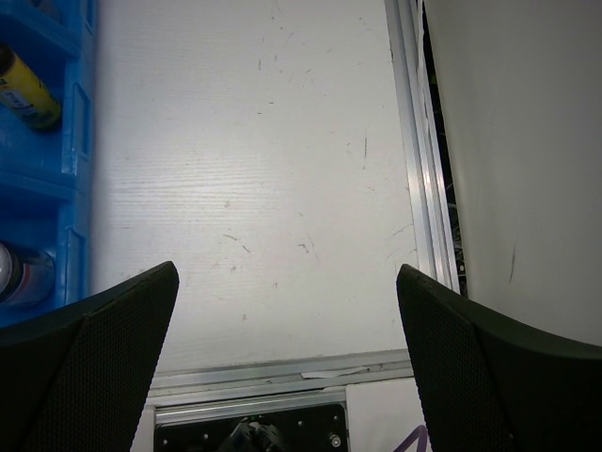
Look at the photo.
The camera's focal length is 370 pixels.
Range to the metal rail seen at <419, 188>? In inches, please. 19.3 inches
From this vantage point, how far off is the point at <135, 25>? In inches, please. 17.7 inches
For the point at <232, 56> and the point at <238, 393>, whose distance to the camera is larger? The point at <232, 56>
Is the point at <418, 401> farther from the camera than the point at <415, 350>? Yes
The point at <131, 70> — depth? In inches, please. 17.3 inches
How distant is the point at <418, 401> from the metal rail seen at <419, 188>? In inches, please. 10.4 inches
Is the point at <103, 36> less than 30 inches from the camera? Yes
